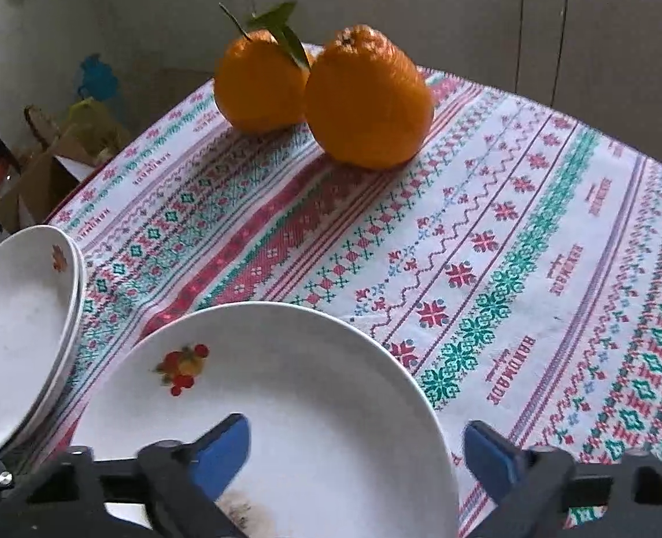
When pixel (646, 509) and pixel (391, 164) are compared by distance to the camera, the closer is pixel (646, 509).
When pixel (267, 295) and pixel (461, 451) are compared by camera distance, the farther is pixel (267, 295).
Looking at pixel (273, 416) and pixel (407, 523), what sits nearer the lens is pixel (407, 523).
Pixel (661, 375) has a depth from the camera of 16.9 centimetres.
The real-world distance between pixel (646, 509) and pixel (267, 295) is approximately 21.5 centimetres.
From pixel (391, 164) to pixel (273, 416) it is 16.7 centimetres.
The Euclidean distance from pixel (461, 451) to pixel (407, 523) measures 5.0 centimetres.
